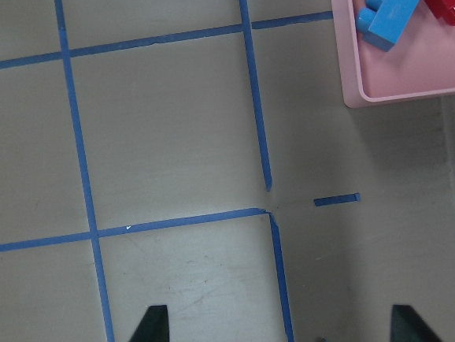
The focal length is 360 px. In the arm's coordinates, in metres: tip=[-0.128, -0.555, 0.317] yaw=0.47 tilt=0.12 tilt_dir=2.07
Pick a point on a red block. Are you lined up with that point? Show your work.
Red block: at (446, 4)
Spot straight below the gripper: (266, 224)
Offset right in the image ≈ 0.219 m
Offset up in the image ≈ 0.265 m
Image right, in the arm's axes = (cos(yaw), sin(yaw)) = (cos(0.47), sin(0.47)) = (0.892, 0.453)
Image up, in the arm's axes = (-sin(yaw), cos(yaw)) = (-0.453, 0.892)
Move = offset right * image right + offset up * image up = 0.219 * (0.892, 0.453) + 0.265 * (-0.453, 0.892) = (0.075, 0.336) m
New position = tip + move = (-0.128, -0.555) + (0.075, 0.336) = (-0.053, -0.219) m
Distance to move = sqrt(0.075^2 + 0.336^2) = 0.344 m
Lined up (within 0.02 m)? 0.344 >= 0.02, so no
